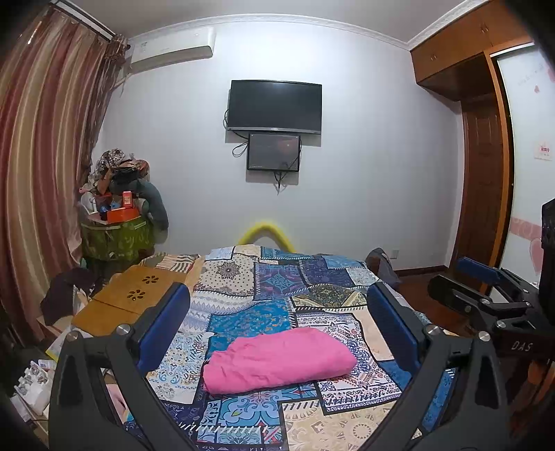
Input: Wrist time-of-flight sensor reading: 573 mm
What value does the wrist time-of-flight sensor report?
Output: It reports 573 mm.
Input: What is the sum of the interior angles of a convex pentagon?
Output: The interior angles of a convex pentagon sum to 540 degrees.
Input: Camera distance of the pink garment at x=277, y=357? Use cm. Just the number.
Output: 33.5
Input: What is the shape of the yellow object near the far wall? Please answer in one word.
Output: Arch
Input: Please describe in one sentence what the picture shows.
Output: The picture shows a room in which a folded pink cloth lies on a patchwork-patterned cover between the black jaws of a gripper, with dark screens mounted on the pale wall beyond.
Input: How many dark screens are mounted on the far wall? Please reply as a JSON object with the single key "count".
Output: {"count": 2}
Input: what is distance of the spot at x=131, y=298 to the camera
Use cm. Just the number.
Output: 63.9
